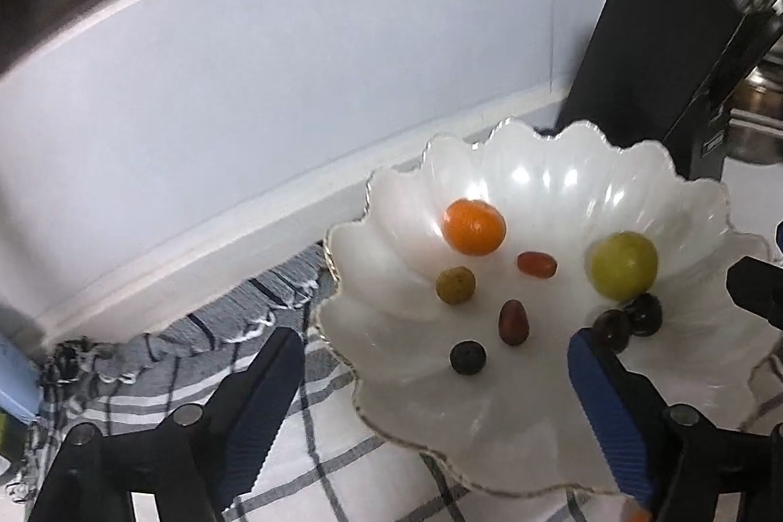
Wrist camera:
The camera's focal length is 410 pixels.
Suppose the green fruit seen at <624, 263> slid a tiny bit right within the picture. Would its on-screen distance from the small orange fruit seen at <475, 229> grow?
yes

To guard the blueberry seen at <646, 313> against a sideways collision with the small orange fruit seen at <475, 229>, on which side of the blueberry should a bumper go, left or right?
left

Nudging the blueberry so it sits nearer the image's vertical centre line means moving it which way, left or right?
left

